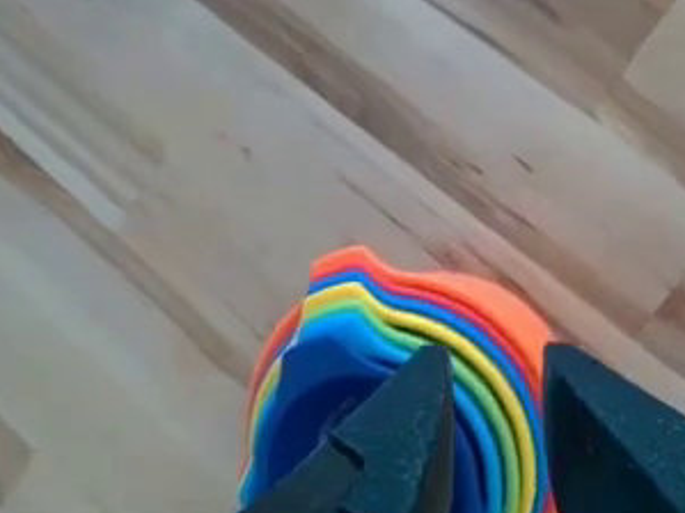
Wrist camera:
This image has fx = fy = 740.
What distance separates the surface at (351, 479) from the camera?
approx. 7 cm
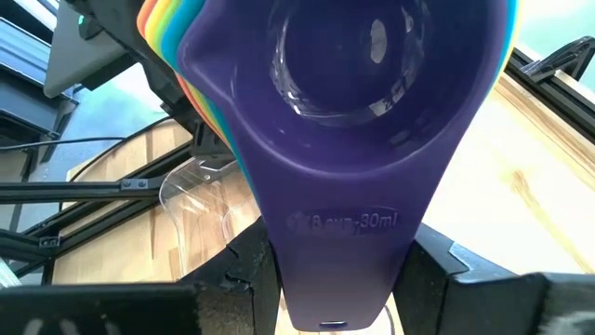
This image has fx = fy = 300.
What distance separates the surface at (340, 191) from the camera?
approx. 7 cm
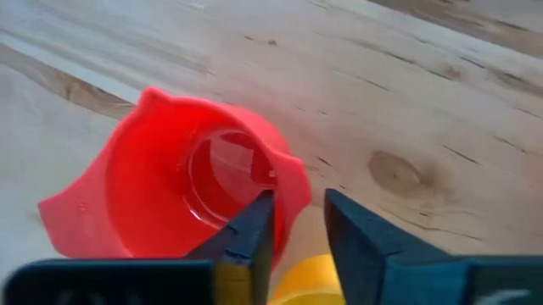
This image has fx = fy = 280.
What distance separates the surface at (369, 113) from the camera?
approx. 13 cm
